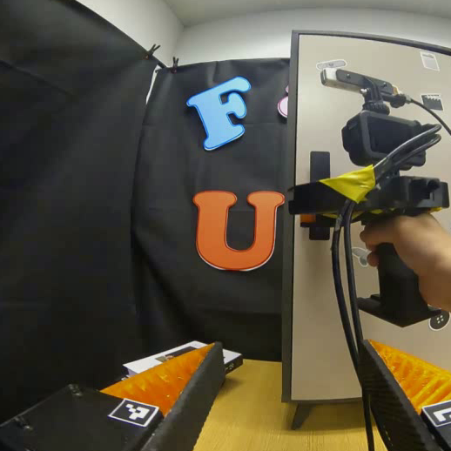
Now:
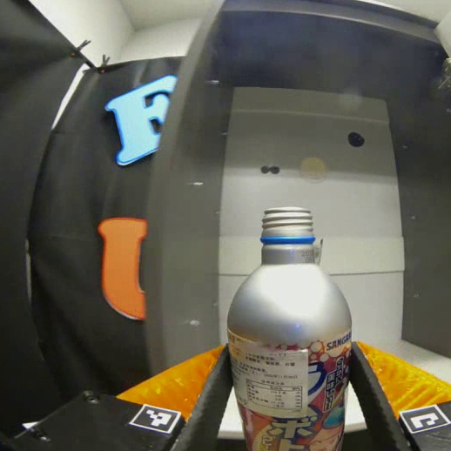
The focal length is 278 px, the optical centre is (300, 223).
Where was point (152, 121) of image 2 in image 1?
[230, 115]
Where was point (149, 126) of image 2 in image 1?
[227, 119]
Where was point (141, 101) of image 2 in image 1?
[217, 98]
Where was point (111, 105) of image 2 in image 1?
[191, 102]
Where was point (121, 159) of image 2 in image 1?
[207, 146]
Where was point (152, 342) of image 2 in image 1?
[283, 250]
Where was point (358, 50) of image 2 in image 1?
hidden
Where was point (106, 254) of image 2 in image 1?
[200, 220]
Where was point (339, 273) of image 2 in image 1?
hidden
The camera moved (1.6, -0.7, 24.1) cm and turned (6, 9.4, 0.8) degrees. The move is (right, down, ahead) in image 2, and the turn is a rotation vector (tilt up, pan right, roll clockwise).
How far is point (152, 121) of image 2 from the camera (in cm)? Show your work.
In image 1: (230, 115)
Lens distortion: too large to triangulate
Estimated depth ~ 69.6 cm
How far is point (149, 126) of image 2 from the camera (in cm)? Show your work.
In image 1: (227, 119)
Lens distortion: too large to triangulate
Estimated depth ~ 69.0 cm
